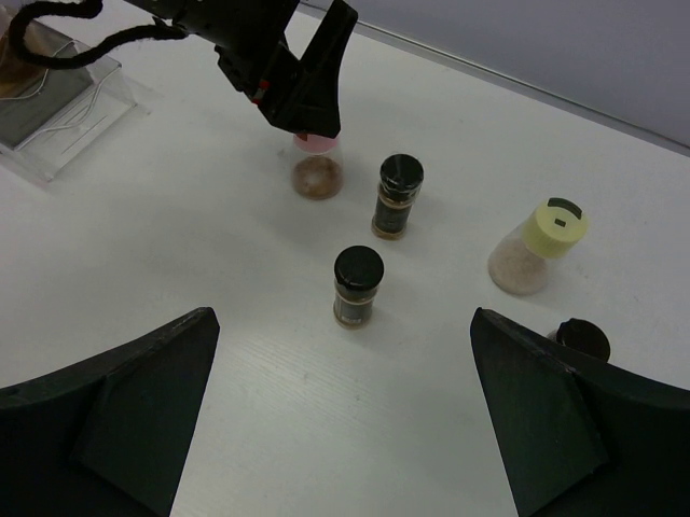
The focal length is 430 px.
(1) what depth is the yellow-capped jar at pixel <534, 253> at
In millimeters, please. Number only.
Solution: 390
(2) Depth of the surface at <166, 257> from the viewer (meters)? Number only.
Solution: 0.457
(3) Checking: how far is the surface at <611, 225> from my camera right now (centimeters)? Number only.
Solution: 49.5
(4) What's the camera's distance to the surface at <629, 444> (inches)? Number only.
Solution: 2.6
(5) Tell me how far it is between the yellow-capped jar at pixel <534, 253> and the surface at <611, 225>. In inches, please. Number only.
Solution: 7.0
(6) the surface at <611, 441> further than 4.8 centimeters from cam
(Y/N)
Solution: Y
